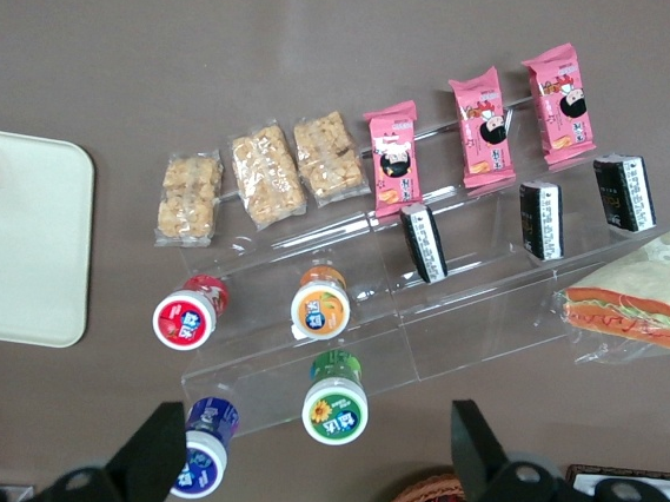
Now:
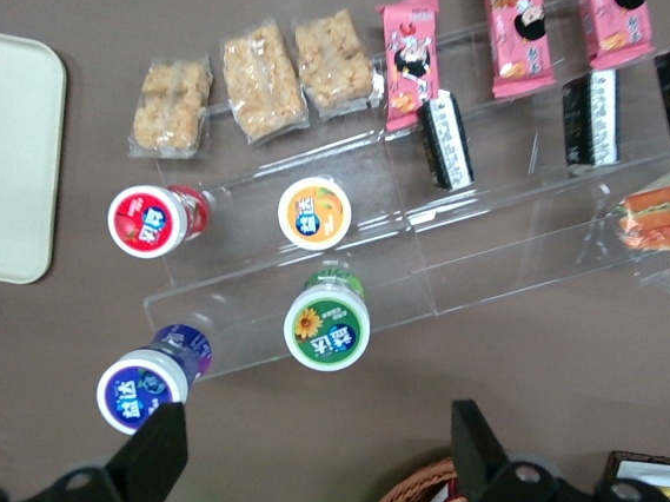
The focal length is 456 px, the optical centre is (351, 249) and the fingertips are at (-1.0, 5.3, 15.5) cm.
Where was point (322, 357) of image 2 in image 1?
[332, 435]
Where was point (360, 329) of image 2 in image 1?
[361, 413]
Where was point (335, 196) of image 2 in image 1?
[336, 298]
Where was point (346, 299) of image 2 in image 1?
[350, 393]
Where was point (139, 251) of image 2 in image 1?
[179, 345]
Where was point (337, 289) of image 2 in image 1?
[342, 384]
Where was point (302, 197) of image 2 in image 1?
[310, 300]
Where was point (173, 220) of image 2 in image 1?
[206, 320]
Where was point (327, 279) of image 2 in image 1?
[334, 375]
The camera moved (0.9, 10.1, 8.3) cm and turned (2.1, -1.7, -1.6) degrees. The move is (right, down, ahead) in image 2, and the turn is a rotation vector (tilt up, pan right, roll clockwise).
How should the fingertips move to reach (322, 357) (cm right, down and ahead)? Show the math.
Match in image 1: (332, 435)
Lens distortion: small
Without the rotation = (332, 435) rotated by (-2.1, 1.7, 1.6) degrees = (340, 454)
Parallax in y = 454 - 357 = 97 px
Pixels from centre = 454 - 249 = 205 px
Depth = (focal length * move down - pixels from centre * move ahead) / parallax = (456 * 10.1 - 205 * 8.3) / 97 = (4605.6 - 1701.5) / 97 = 2904.1 / 97 = 29.9 cm
Right of the camera = (x - centre x) * depth / focal length = (322 - 351) * 29.9 / 456 = -1.9 cm
Down from the camera = (y - centre y) * depth / focal length = (357 - 249) * 29.9 / 456 = 7.1 cm
From the fingertips = (right, down, depth) - fingertips = (-1.9, 7.1, 29.9) - (-1.0, 5.3, 15.5) = (-0.9, 1.8, 14.4) cm
Between the fingers? no
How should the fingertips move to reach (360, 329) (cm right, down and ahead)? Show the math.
Match in image 1: (361, 413)
Lens distortion: small
Without the rotation = (361, 413) rotated by (-2.1, 1.7, 1.6) degrees = (370, 433)
Parallax in y = 433 - 329 = 104 px
Pixels from centre = 433 - 249 = 184 px
Depth = (focal length * move down - pixels from centre * move ahead) / parallax = (456 * 10.1 - 184 * 8.3) / 104 = (4605.6 - 1527.2) / 104 = 3078.4 / 104 = 29.6 cm
Right of the camera = (x - centre x) * depth / focal length = (360 - 351) * 29.6 / 456 = 0.6 cm
Down from the camera = (y - centre y) * depth / focal length = (329 - 249) * 29.6 / 456 = 5.2 cm
From the fingertips = (right, down, depth) - fingertips = (0.6, 5.2, 29.6) - (-1.0, 5.3, 15.5) = (1.6, -0.1, 14.1) cm
Between the fingers? no
